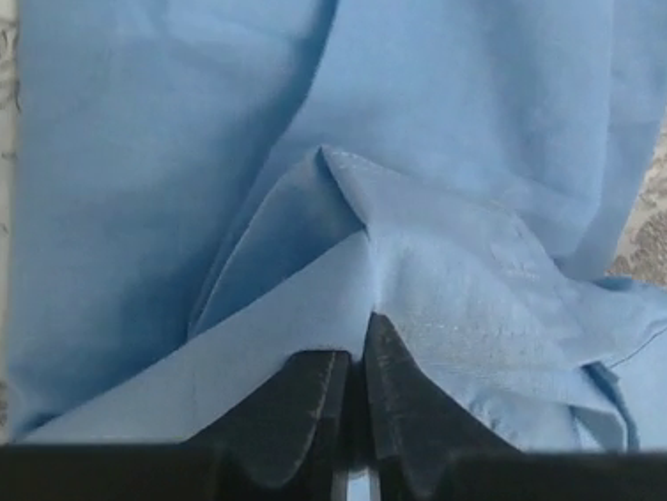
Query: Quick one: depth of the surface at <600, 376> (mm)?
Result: 210
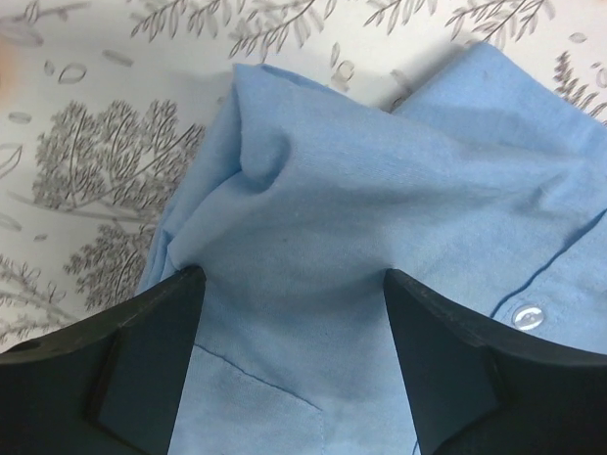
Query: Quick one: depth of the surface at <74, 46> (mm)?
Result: 116
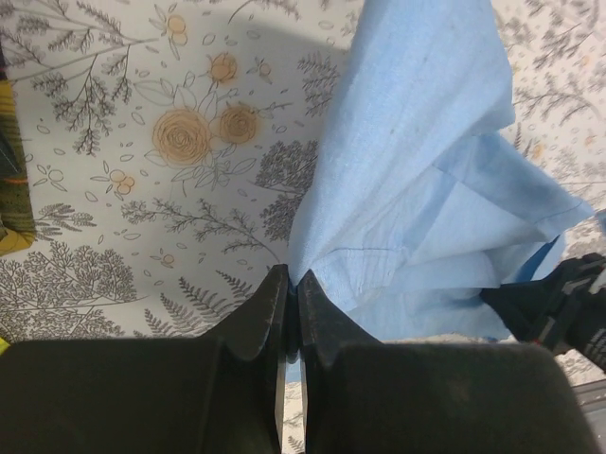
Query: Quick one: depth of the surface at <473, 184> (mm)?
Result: 319
